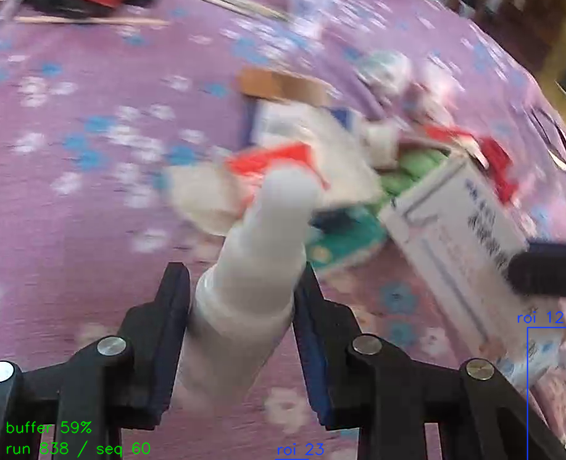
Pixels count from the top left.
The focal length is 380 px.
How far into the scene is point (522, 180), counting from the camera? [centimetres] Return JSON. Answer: {"result_cm": 38.9}
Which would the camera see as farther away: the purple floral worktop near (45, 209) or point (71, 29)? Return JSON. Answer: {"result": "point (71, 29)"}
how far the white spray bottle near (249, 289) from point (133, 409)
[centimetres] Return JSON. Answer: {"result_cm": 4.7}
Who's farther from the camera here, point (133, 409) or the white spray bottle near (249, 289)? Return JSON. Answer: {"result": "white spray bottle near (249, 289)"}
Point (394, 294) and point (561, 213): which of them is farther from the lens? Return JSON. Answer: {"result": "point (561, 213)"}
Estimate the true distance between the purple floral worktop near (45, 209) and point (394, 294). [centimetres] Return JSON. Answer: {"result_cm": 25.1}
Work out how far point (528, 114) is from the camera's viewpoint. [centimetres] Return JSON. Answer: {"result_cm": 49.4}
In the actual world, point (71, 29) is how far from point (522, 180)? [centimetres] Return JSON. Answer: {"result_cm": 57.3}
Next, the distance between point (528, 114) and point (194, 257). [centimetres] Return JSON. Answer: {"result_cm": 55.2}
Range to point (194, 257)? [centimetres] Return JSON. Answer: {"result_cm": 24.0}
